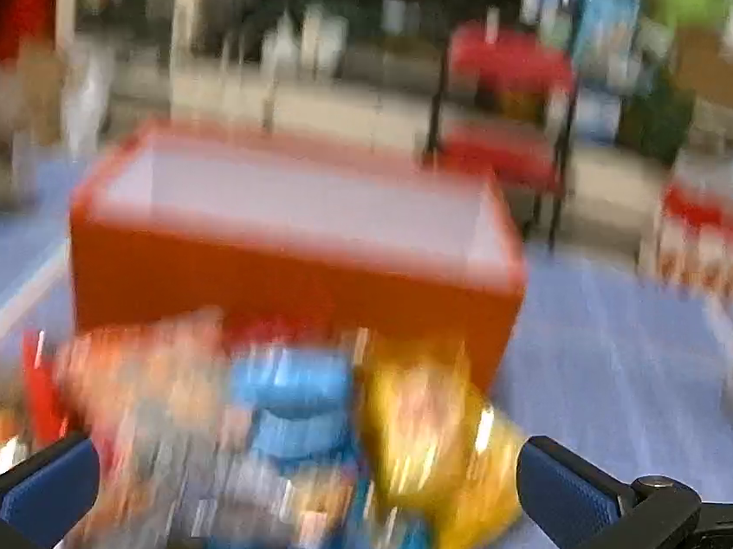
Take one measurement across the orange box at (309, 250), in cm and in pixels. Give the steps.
True span ≈ 28.0 cm
Edges: (70, 212), (526, 286)
Span in the image = √((526 − 70)² + (286 − 212)²) = 462 px
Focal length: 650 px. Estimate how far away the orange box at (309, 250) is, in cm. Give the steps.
Depth = focal length × true span ÷ span in the image = 650 × 28.0 ÷ 462 = 39.4 cm
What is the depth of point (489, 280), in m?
0.372
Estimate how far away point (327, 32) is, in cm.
160.4
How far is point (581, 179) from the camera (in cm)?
154.6
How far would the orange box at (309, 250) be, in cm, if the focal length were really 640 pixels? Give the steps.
Depth = focal length × true span ÷ span in the image = 640 × 28.0 ÷ 462 = 38.8 cm
